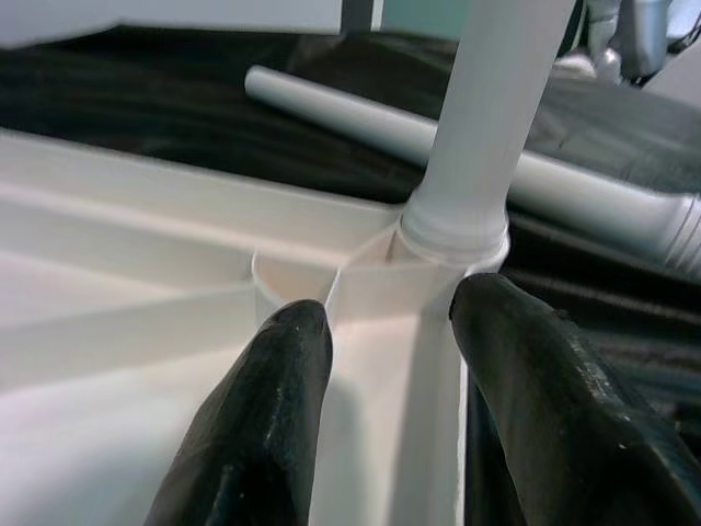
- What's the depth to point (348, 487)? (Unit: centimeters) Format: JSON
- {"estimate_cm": 12.9}
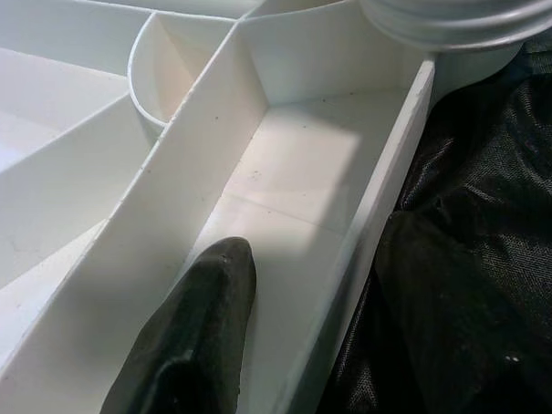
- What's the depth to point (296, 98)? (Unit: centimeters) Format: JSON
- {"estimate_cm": 14.6}
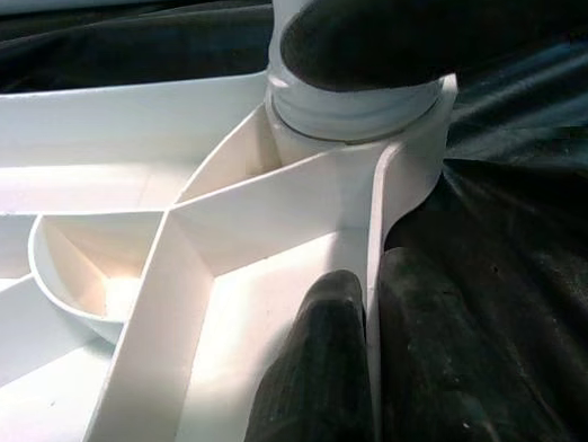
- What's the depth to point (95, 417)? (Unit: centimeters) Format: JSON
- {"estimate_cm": 8.7}
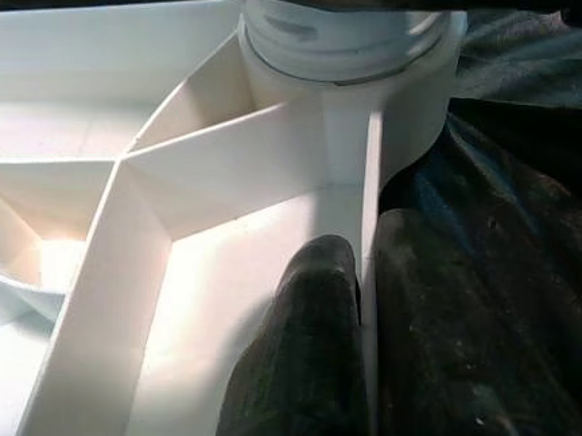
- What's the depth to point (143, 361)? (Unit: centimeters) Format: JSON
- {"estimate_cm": 12.5}
